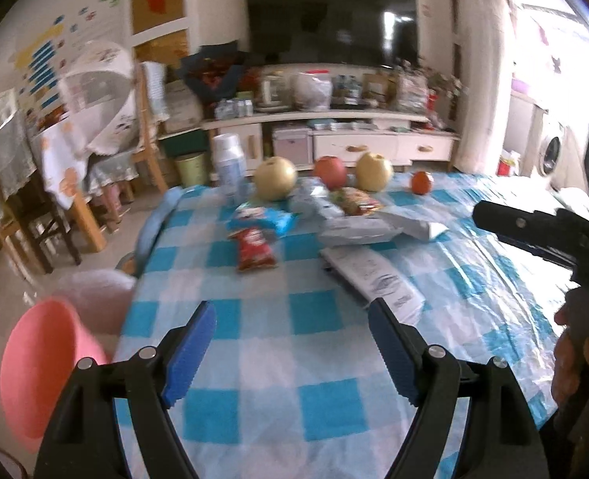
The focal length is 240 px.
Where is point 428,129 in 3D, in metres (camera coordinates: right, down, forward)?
(0.958, -0.786, 1.399)

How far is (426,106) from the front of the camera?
1.292m

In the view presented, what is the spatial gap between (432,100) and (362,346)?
5.762 ft

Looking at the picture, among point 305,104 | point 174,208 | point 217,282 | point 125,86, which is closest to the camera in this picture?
point 217,282

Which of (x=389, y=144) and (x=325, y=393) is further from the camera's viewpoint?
(x=389, y=144)

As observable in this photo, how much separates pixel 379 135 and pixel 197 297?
1466 mm

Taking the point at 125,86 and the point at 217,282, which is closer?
the point at 217,282

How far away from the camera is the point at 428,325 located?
23.1cm

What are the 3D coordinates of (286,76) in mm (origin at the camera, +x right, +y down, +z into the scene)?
(-52, -1052, 1306)

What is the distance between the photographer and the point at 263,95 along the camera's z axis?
1180mm

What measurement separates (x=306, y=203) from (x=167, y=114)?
1.314m

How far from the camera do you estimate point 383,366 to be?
0.203 m

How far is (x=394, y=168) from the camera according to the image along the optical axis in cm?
157.7

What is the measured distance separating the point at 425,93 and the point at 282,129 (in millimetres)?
1020

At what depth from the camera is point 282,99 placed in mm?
1263

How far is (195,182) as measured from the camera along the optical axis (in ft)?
4.763

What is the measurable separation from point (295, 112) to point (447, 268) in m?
1.243

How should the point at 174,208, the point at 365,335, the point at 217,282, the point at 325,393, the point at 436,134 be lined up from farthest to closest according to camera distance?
the point at 436,134, the point at 174,208, the point at 217,282, the point at 365,335, the point at 325,393

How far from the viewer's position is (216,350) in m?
0.223

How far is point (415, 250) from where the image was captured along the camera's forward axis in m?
0.329

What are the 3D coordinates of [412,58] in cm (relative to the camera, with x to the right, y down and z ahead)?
(87.3, -132.6, 123.9)

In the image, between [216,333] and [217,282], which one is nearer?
[216,333]

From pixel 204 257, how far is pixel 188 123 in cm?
131.1
